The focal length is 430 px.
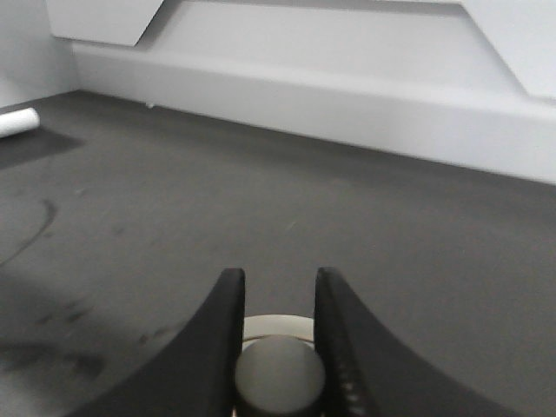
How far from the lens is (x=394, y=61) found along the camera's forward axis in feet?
2.273

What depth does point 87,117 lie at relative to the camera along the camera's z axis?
0.898 meters

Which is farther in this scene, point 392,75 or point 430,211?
point 392,75

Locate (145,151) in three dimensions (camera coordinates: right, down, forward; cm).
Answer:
(-23.1, -7.0, 73.6)

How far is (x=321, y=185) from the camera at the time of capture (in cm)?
63.6

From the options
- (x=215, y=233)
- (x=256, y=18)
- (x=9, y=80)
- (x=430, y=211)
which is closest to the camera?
(x=215, y=233)

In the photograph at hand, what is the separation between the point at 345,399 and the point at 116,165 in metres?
0.669

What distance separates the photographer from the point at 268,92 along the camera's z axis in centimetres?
83.3

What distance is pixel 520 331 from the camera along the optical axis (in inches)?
15.08

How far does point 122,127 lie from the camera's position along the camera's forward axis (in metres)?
0.851

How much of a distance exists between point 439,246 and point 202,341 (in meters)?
0.463

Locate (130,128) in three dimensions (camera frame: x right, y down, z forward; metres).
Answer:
(-0.295, -0.126, 0.847)

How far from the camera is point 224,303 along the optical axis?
0.097 m

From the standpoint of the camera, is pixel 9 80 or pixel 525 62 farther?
pixel 9 80

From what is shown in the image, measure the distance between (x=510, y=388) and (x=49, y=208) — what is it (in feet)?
1.747

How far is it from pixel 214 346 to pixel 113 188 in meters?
0.572

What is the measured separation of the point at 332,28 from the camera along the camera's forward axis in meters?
0.719

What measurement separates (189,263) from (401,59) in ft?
1.523

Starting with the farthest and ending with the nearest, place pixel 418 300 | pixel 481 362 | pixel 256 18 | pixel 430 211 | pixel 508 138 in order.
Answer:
pixel 256 18
pixel 508 138
pixel 430 211
pixel 418 300
pixel 481 362

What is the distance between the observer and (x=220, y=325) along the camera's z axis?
88 mm

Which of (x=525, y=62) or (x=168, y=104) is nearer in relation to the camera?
(x=525, y=62)

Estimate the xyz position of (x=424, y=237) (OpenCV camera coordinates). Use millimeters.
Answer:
(169, 53, 515)

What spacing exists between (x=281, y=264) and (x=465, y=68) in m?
0.420
